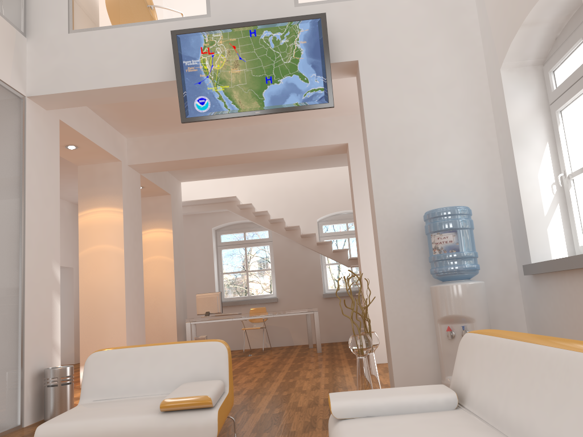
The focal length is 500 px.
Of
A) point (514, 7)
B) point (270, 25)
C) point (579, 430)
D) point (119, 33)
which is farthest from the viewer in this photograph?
point (119, 33)

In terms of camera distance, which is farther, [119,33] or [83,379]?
[119,33]

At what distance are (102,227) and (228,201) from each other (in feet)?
12.0

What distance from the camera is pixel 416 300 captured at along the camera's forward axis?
4.23 meters

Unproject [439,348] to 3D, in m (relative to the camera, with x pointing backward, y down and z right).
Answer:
(-3.89, 1.00, 1.14)

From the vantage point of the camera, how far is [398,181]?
4410 millimetres

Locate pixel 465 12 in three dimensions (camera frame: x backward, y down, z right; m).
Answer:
(-4.62, -1.88, 1.59)

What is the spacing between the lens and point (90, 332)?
6.66 m

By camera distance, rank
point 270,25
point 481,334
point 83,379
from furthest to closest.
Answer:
1. point 270,25
2. point 83,379
3. point 481,334

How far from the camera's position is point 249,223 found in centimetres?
1133

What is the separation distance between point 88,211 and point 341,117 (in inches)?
147

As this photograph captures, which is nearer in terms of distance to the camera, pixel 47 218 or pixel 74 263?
pixel 47 218

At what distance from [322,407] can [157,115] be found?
4242mm

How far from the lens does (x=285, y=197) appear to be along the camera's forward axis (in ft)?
36.1

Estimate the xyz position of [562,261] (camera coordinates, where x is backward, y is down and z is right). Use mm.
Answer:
(-3262, 278, 1753)

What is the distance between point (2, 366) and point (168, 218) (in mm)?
5162

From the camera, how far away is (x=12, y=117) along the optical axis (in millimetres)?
4576

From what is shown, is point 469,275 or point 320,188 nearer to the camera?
point 469,275

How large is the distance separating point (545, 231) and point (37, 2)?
5107mm

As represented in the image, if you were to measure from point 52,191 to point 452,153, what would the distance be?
390 cm

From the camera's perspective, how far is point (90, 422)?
8.33 feet

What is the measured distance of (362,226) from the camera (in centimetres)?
683

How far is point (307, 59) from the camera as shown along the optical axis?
4.47 m
